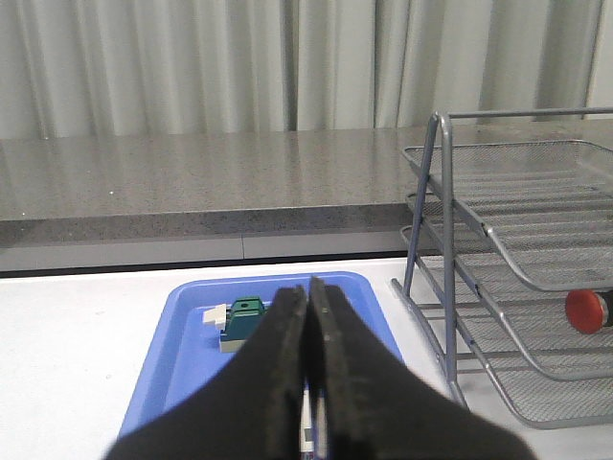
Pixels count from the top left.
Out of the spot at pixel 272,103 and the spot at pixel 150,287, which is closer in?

the spot at pixel 150,287

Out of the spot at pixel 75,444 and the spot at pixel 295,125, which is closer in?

the spot at pixel 75,444

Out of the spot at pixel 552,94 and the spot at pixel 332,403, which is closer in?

the spot at pixel 332,403

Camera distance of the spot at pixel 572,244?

17.6 inches

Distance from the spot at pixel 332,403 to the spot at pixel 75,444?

18.0 inches

